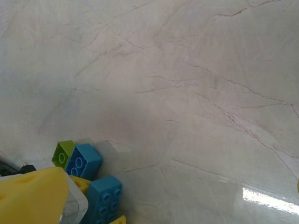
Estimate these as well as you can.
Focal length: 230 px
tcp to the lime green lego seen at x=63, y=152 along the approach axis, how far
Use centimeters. 16.7
